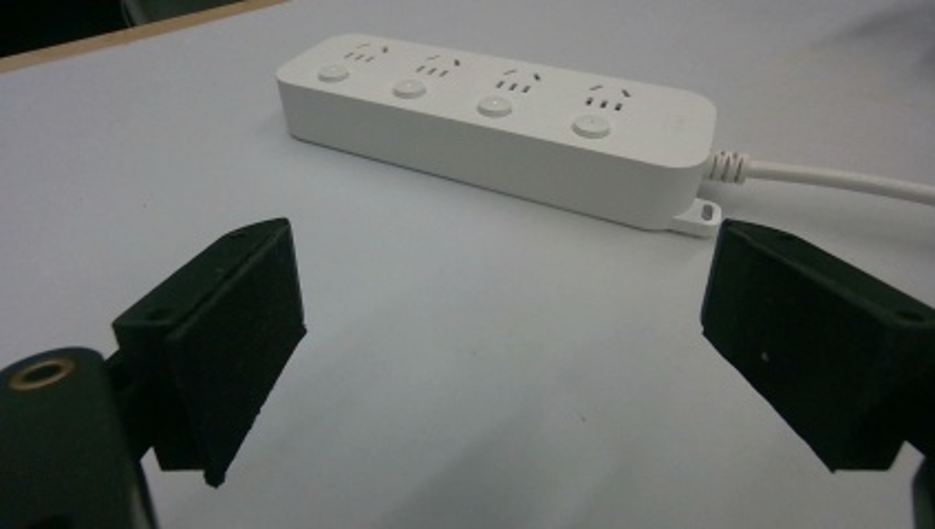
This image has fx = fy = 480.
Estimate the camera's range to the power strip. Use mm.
Maybe 188 mm.
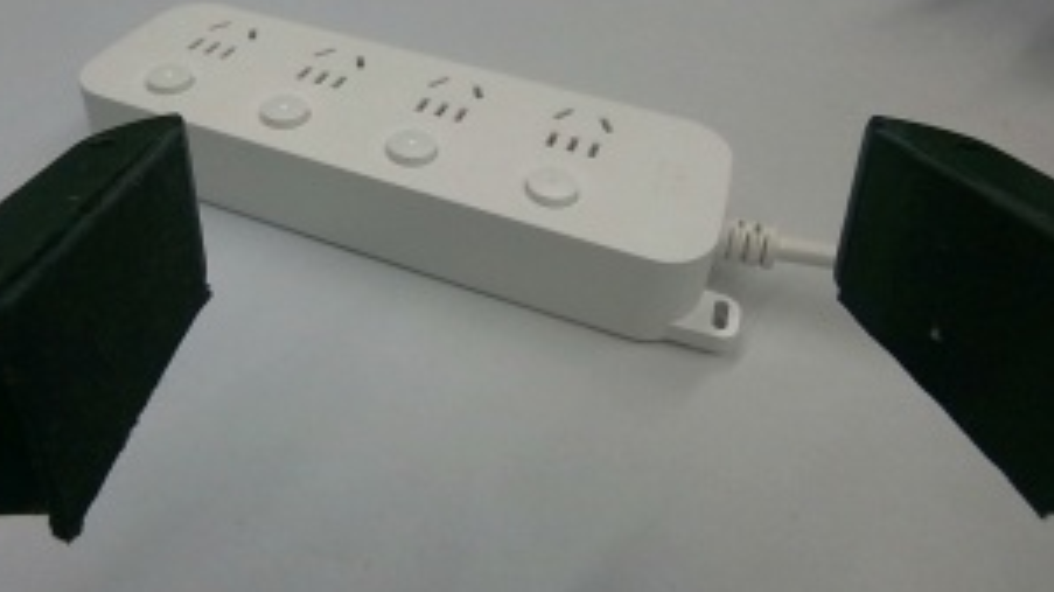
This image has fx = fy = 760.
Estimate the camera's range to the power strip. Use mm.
Maybe 208 mm.
